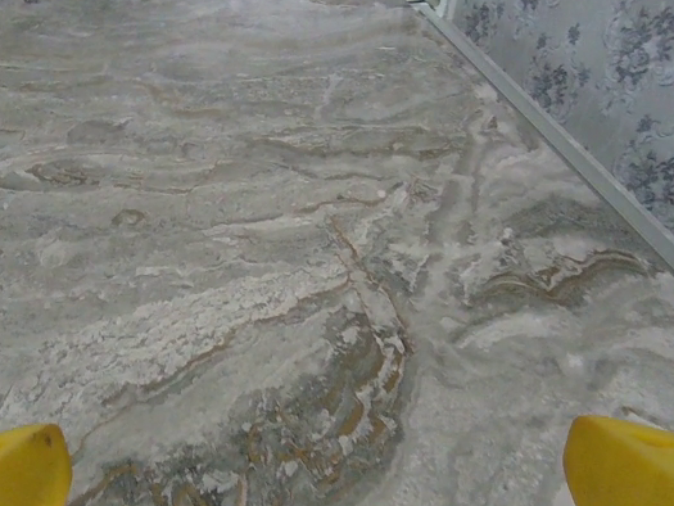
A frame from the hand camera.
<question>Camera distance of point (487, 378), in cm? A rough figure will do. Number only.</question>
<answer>19</answer>
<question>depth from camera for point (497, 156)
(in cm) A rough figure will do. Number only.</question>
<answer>28</answer>
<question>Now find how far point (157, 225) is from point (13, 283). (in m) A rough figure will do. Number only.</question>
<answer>0.06</answer>
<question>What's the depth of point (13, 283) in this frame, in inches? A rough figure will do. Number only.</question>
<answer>8</answer>
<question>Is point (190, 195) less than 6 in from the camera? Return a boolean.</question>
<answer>false</answer>
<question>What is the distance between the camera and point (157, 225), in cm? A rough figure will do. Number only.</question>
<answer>23</answer>
